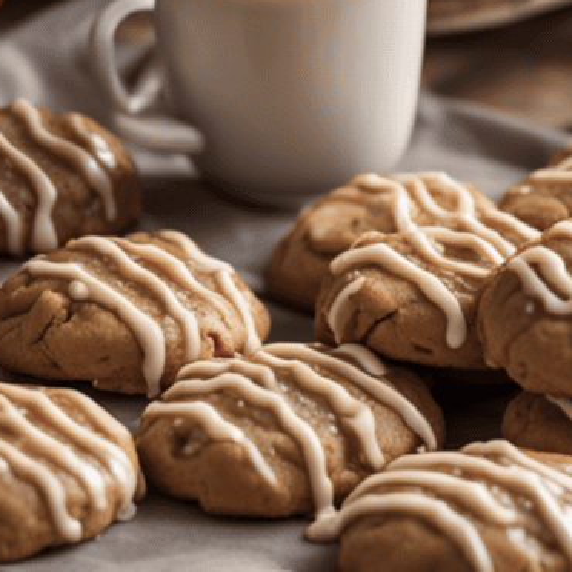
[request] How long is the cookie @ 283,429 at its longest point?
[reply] 7.3 centimeters
